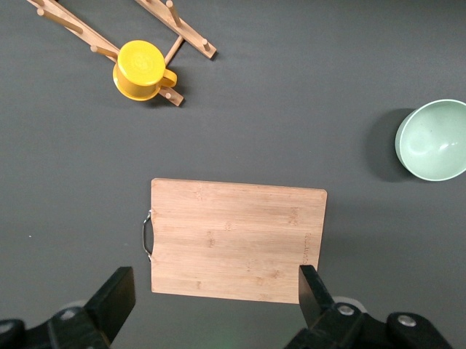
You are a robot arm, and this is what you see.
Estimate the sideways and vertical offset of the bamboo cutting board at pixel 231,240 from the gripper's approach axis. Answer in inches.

Right 0.1 in / down 3.7 in.

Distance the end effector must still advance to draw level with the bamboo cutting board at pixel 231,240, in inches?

15.1 in.

